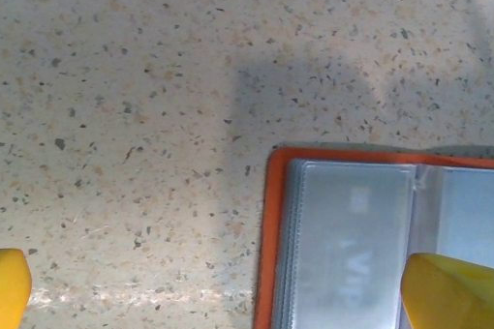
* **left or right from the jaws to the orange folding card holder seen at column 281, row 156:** Right.
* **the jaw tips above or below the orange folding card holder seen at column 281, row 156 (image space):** Below.
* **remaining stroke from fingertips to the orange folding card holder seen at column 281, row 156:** 70 millimetres.
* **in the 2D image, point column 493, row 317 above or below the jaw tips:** Below.
